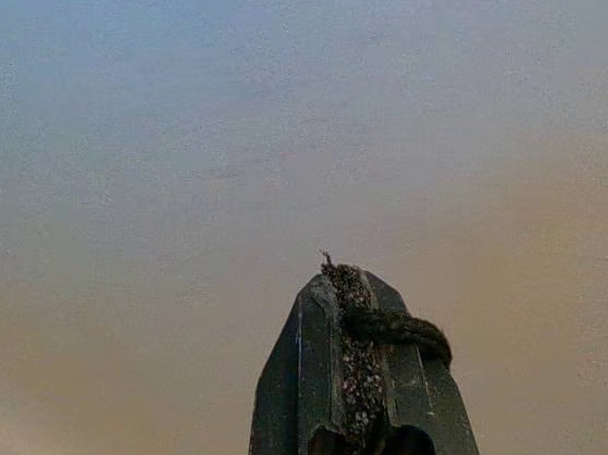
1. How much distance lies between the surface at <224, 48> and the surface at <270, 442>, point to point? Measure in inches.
It comes to 6.9 in.
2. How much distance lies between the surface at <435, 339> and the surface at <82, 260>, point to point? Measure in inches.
It comes to 11.1 in.
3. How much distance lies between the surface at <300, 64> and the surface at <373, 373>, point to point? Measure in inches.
It comes to 6.3 in.
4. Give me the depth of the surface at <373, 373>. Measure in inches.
Roughly 3.0 in from the viewpoint.
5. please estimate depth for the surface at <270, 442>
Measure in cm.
Maybe 6.8 cm.
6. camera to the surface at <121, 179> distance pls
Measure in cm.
It's roughly 25.2 cm from the lens.
